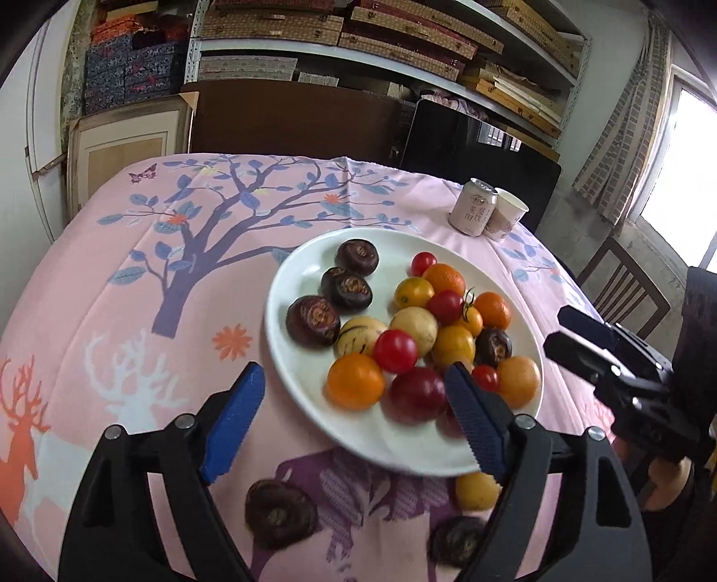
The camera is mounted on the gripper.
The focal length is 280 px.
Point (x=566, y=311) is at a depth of 7in.
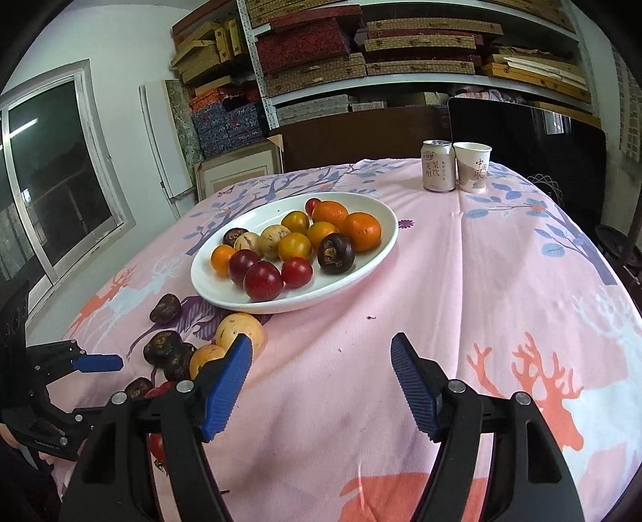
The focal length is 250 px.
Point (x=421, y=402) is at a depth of 3in.
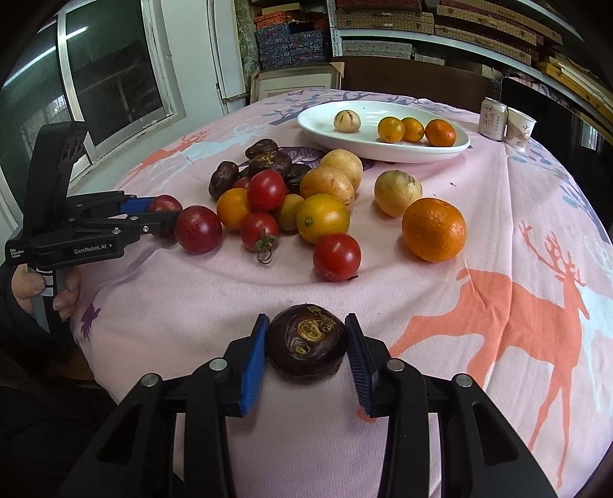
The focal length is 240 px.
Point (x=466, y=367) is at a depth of 4in.
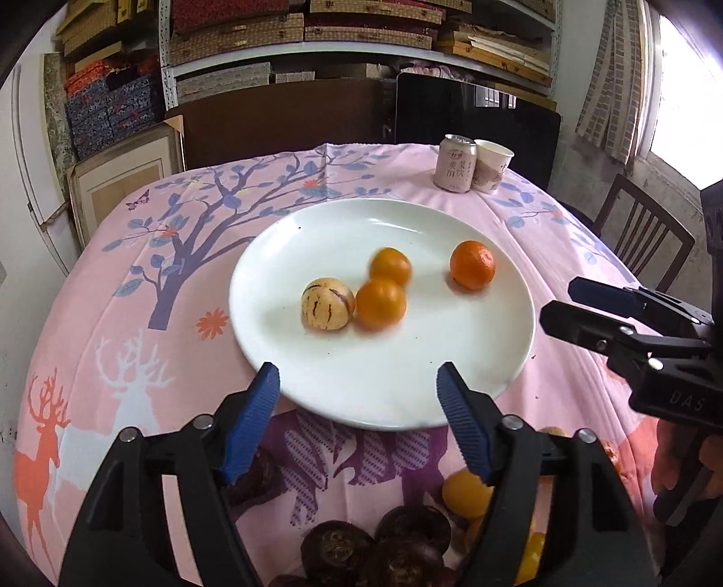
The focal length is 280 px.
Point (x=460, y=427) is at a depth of 3in.
